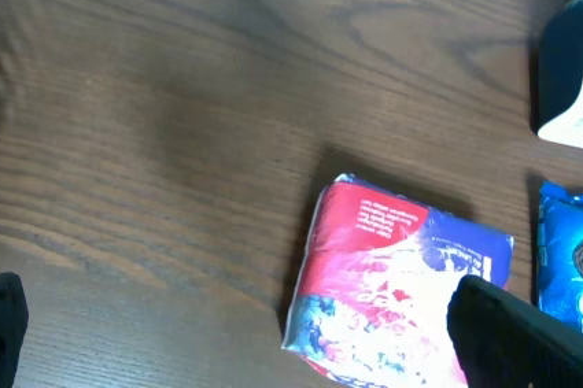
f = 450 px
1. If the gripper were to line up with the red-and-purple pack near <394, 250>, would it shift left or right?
right
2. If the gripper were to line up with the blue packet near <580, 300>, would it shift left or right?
right
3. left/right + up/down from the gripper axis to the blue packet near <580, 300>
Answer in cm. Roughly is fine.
right 25 cm, down 17 cm
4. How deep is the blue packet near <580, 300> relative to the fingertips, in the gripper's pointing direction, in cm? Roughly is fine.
around 17 cm
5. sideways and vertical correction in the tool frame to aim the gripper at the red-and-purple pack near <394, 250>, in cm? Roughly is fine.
right 10 cm, down 11 cm
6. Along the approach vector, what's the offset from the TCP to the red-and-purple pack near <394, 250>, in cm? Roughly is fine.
around 15 cm
